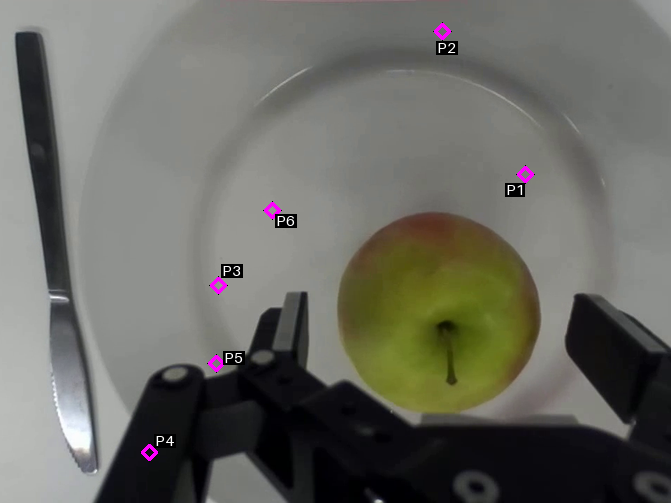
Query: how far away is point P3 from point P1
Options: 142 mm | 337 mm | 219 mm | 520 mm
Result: 142 mm
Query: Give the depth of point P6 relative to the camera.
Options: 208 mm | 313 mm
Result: 208 mm
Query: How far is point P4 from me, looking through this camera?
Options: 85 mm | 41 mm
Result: 85 mm
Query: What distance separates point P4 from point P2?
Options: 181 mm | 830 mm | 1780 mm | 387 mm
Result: 181 mm
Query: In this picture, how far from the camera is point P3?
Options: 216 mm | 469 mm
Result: 216 mm
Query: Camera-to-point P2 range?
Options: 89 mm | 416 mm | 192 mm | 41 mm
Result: 192 mm
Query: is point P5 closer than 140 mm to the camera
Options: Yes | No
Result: No
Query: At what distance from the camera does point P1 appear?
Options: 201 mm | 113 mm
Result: 201 mm
